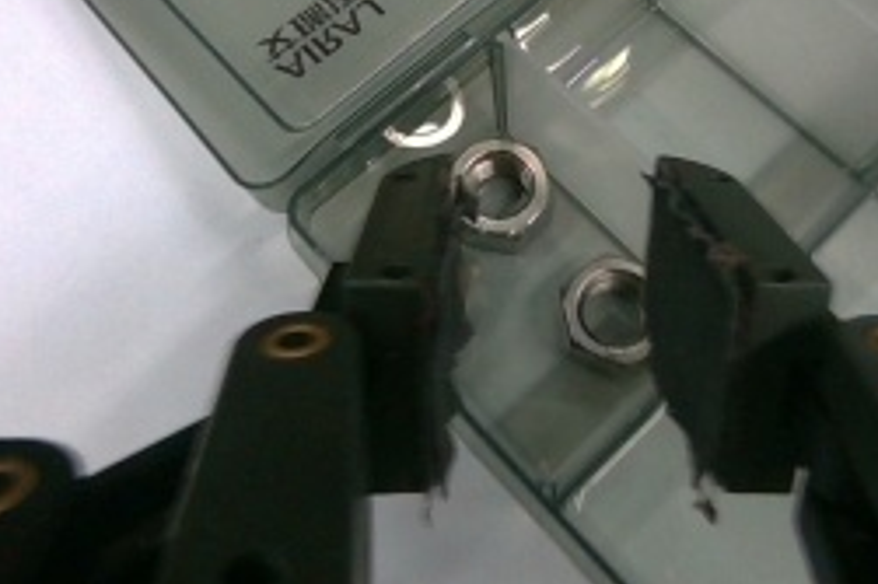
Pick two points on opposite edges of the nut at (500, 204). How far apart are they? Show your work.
Real span ≈ 2.3 cm
Edge pixels: (500, 141), (500, 250)
Span in pixels = 250 - 141 = 109 px
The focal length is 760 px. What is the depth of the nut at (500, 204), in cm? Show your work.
Depth = focal length · real span / span in pixels = 760 · 2.3 / 109 = 16.0 cm
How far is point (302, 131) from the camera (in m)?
0.152
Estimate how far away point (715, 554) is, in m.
0.142
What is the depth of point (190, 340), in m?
0.161
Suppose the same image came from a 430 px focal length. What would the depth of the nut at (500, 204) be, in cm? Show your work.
Depth = focal length · real span / span in pixels = 430 · 2.3 / 109 = 9.1 cm
